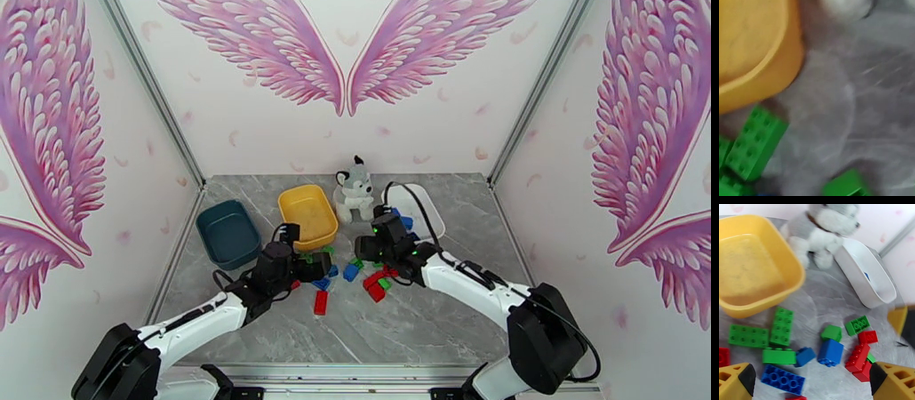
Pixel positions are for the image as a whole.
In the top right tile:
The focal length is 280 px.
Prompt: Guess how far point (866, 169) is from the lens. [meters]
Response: roughly 0.221 m

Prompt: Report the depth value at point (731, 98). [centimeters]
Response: roughly 24.7 cm

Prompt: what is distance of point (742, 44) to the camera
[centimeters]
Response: roughly 31.1 cm

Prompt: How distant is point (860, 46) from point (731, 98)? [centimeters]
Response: roughly 12.9 cm

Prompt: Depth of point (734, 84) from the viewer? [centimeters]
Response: roughly 21.5 cm

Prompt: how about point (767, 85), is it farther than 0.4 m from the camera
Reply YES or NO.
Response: NO

